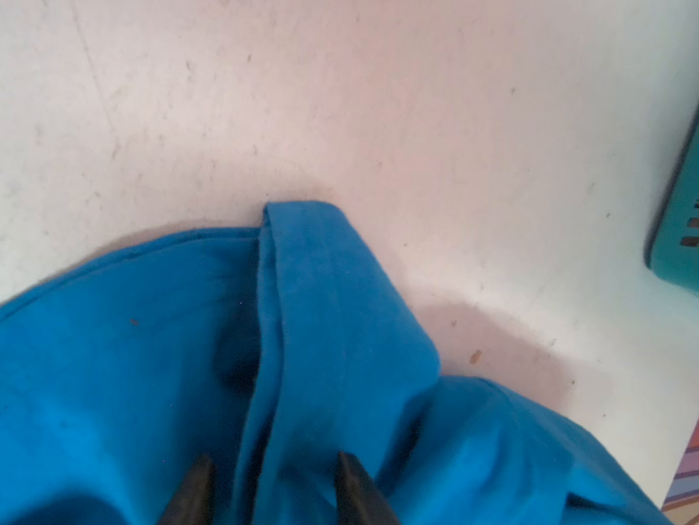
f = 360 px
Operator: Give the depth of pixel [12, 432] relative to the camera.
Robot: 8.5 cm from the camera.
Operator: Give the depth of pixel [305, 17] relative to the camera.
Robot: 12.1 cm from the camera.
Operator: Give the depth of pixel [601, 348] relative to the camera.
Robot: 27.1 cm from the camera.
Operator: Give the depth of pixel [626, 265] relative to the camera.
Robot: 26.7 cm from the camera.
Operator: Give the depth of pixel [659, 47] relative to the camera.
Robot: 23.8 cm from the camera.
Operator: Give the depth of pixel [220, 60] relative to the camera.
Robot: 10.7 cm from the camera.
